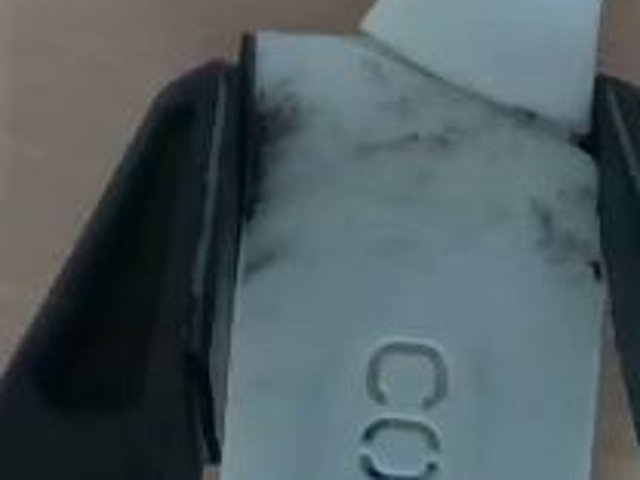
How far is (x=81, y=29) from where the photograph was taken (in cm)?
15.5

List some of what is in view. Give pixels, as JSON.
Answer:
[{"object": "knife", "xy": [475, 47]}]

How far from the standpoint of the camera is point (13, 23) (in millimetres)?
155

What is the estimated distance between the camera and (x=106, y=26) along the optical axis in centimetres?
15.5

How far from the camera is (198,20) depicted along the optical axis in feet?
0.509

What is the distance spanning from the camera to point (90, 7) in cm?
15.6
